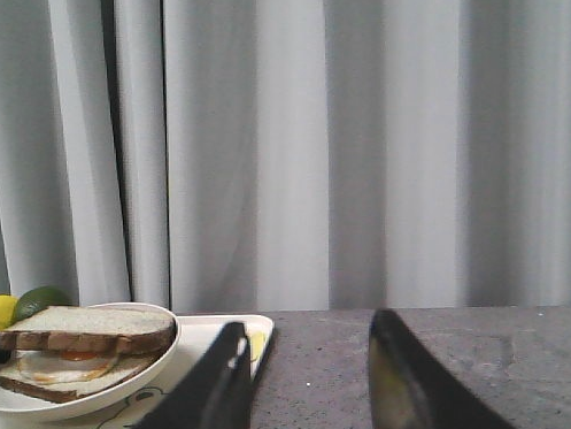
Q1. How much does the sandwich measure along its longest side? Use mm.
A1. 142 mm.

Q2. please estimate depth for the bread located at 58,328
Use mm.
A2. 530 mm.

